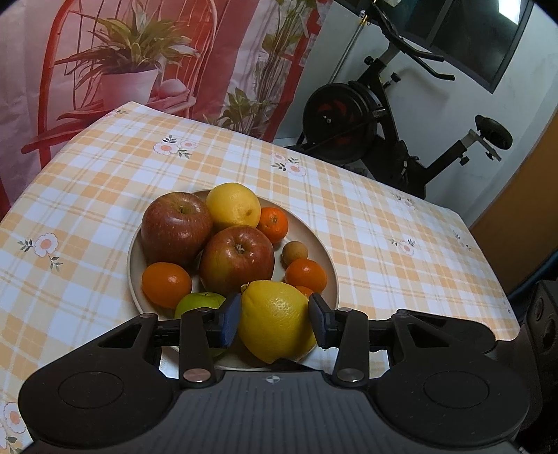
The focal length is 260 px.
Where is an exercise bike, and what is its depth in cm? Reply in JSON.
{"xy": [341, 115], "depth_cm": 129.3}
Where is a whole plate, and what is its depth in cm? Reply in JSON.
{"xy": [237, 357], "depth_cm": 18.0}
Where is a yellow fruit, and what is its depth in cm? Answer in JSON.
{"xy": [231, 204], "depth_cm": 23.5}
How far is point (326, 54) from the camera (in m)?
1.295
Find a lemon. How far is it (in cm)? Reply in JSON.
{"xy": [274, 327], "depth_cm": 14.6}
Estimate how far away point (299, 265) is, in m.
0.242
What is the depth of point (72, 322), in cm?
16.0
